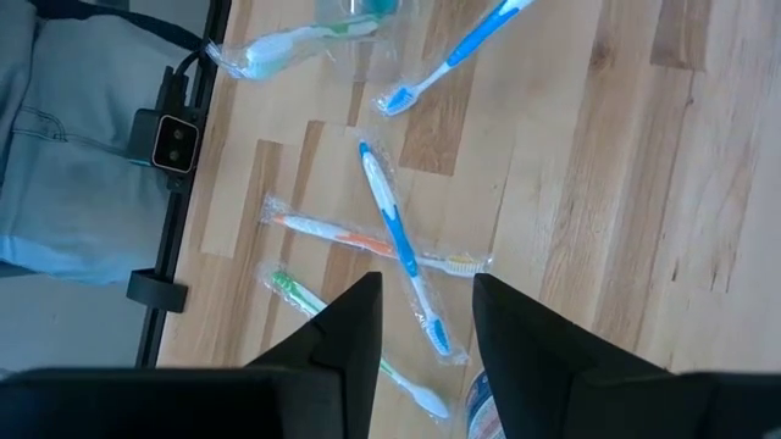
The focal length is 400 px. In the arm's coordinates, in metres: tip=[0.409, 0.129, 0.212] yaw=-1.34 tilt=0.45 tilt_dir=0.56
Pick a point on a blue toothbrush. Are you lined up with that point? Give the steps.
Blue toothbrush: at (375, 176)
Spot straight below the gripper: (443, 260)
Gap right in the picture ≈ -0.056 m
Gap up in the picture ≈ 0.070 m
Picture right, in the arm's axes = (cos(yaw), sin(yaw)) = (cos(-1.34), sin(-1.34)) = (0.229, -0.973)
Picture up, in the arm's axes = (-sin(yaw), cos(yaw)) = (0.973, 0.229)
Move = gap right · picture right + gap up · picture up = -0.056 · (0.229, -0.973) + 0.070 · (0.973, 0.229) = (0.055, 0.071) m
New position = tip + move = (0.409, 0.129) + (0.055, 0.071) = (0.464, 0.200) m
Length of the move = √(0.055² + 0.071²) = 0.090 m
Lined up (within 0.02 m)? 0.090 ≥ 0.02, so no
